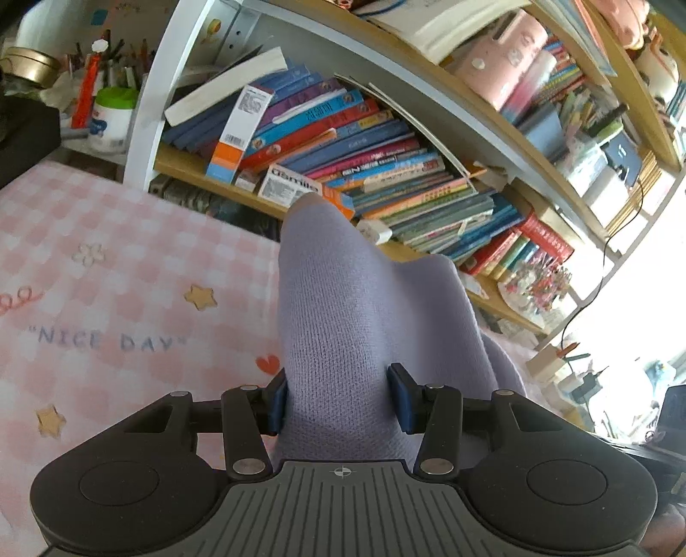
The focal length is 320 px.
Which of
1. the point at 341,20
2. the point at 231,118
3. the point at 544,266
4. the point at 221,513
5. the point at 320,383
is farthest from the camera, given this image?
the point at 544,266

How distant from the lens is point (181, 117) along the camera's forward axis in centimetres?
31.1

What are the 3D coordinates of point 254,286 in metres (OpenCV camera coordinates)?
(-0.106, -0.010, 0.365)

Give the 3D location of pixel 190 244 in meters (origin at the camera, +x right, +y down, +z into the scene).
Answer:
(-0.189, -0.063, 0.358)

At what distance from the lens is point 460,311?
0.649 feet

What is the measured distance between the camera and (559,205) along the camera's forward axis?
23.09 inches

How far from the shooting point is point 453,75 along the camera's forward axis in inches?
13.59

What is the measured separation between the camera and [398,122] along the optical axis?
1.444ft

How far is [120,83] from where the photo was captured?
1.233ft

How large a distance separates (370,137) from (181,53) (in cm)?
30.5

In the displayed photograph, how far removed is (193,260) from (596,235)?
0.82 m

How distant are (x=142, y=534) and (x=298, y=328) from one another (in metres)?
0.10

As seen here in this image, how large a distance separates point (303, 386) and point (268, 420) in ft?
0.07

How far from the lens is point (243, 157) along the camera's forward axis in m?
0.45

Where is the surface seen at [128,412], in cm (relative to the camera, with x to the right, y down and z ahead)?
(-16.4, 8.9, 19.1)

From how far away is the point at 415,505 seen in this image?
1.91 inches

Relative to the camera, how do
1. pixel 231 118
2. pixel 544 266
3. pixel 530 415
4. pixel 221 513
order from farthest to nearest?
pixel 544 266 > pixel 231 118 > pixel 530 415 > pixel 221 513

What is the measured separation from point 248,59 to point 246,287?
29.1 centimetres

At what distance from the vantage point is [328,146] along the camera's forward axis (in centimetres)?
45.7

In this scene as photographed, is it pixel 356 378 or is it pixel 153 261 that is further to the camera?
pixel 153 261

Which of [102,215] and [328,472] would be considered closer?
[328,472]

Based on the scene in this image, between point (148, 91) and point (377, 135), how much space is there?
342 millimetres

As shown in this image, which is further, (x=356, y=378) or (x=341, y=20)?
(x=341, y=20)
